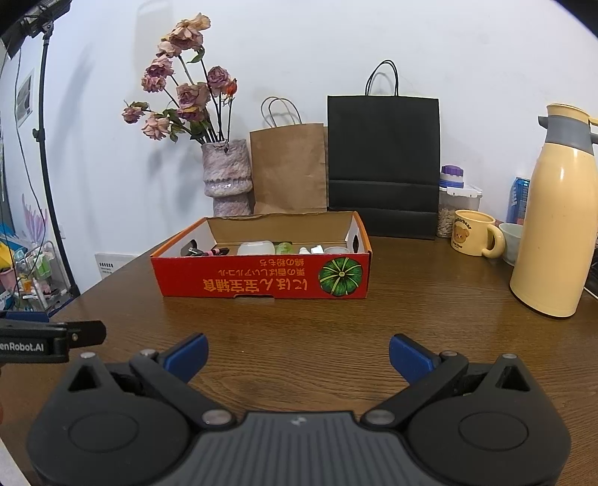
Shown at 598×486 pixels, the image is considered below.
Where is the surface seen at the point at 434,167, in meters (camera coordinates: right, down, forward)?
(0.299, -0.228, 0.536)

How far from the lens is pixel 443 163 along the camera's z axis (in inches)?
24.66

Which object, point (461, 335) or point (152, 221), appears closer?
point (461, 335)

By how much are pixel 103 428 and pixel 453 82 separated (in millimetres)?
835

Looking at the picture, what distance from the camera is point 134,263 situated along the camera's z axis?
573 millimetres

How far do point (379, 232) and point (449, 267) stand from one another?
20.6 centimetres

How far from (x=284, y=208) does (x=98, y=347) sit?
55.8cm

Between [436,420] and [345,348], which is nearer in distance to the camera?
[436,420]

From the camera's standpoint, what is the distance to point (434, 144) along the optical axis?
0.516 metres

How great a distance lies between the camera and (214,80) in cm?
49.8

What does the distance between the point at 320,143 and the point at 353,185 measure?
0.149m

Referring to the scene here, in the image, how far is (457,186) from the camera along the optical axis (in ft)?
1.805

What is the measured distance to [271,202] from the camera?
29.09 inches

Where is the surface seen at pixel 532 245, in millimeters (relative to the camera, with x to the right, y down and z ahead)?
(352, -38, 310)

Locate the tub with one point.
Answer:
[256, 248]

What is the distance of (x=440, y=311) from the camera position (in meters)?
0.351

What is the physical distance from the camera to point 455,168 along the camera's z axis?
0.538 metres

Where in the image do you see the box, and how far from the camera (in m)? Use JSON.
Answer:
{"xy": [262, 277], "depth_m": 0.390}

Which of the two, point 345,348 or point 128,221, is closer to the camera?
point 345,348
